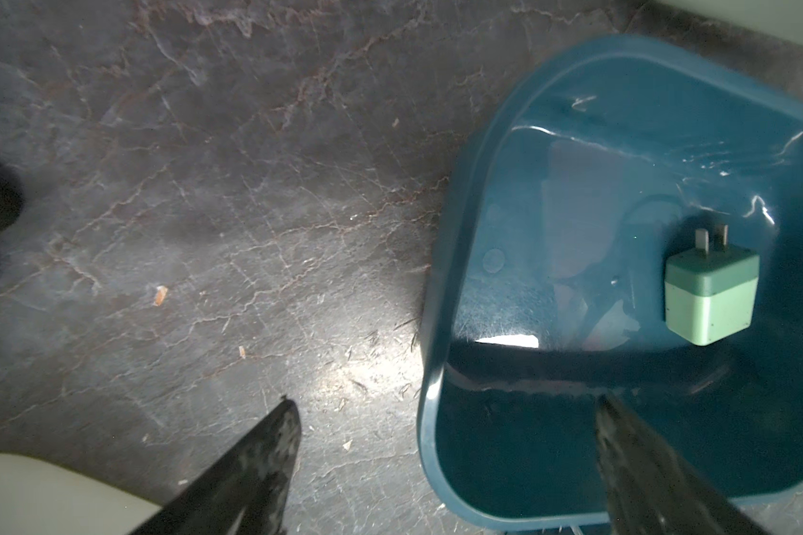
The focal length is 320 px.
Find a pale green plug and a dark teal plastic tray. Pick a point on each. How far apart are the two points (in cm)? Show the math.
Pale green plug: at (711, 275), depth ≈ 17.3 cm
Dark teal plastic tray: at (635, 146), depth ≈ 16.6 cm
Offset across the image ≈ 7.8 cm
Depth offset = 17.3 − 16.6 = 0.7 cm
Straight-line distance = √(offset across the image² + depth offset²) = √(7.8² + 0.7²) = 7.8 cm
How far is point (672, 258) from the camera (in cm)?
19.0
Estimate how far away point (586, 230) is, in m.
0.174
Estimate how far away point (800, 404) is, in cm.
18.7
